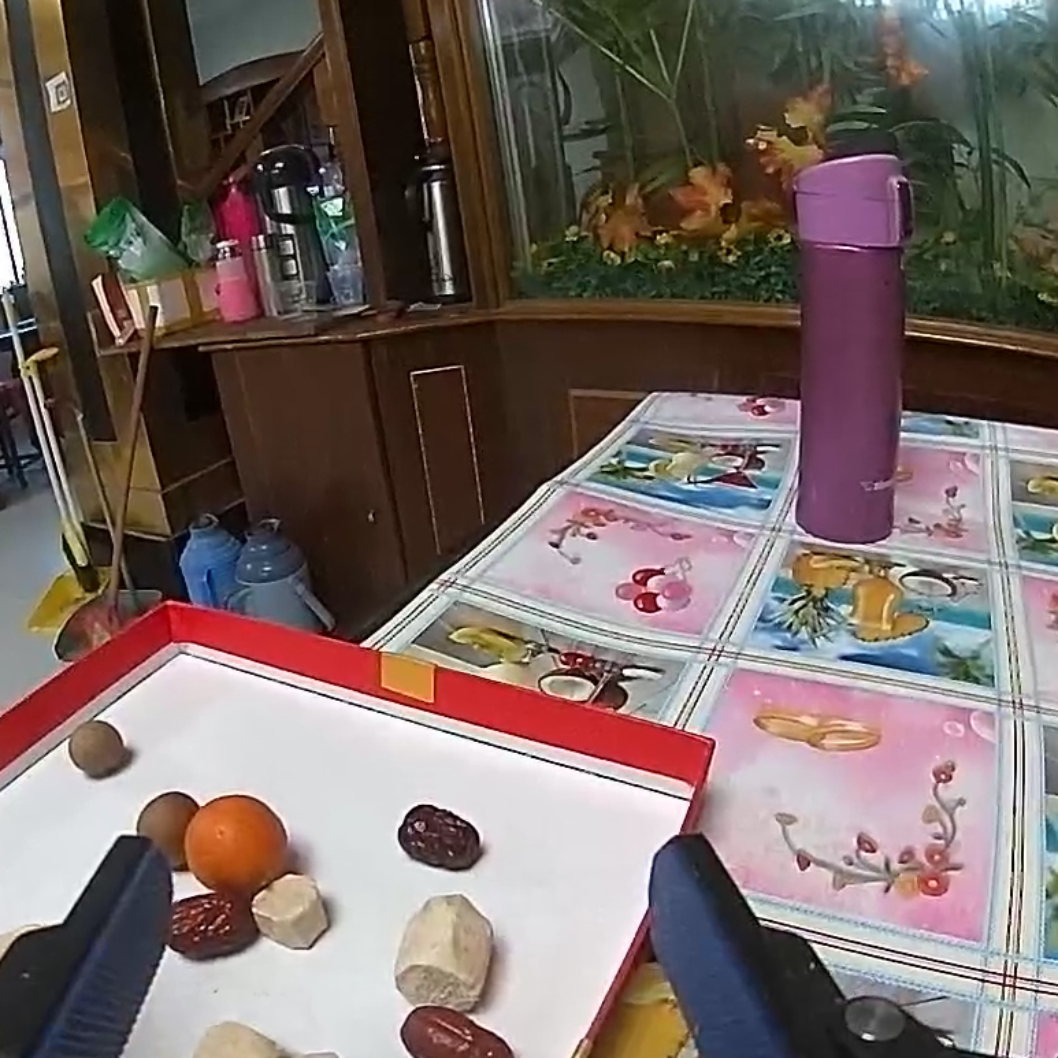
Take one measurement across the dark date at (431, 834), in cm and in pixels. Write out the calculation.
Actual size: about 2.7 cm
Edges: (402, 820), (477, 857)
Size in pixels = sqrt((477 - 402)^2 + (857 - 820)^2) = 84 px
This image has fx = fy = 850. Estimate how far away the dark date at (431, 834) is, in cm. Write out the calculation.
Distance = focal length * actual size / size in pixels = 850 * 2.7 / 84 = 27.3 cm
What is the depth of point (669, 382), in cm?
135.1
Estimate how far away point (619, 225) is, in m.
1.329
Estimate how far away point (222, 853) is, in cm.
25.4
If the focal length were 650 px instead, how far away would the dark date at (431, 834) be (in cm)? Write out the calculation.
Distance = focal length * actual size / size in pixels = 650 * 2.7 / 84 = 20.9 cm
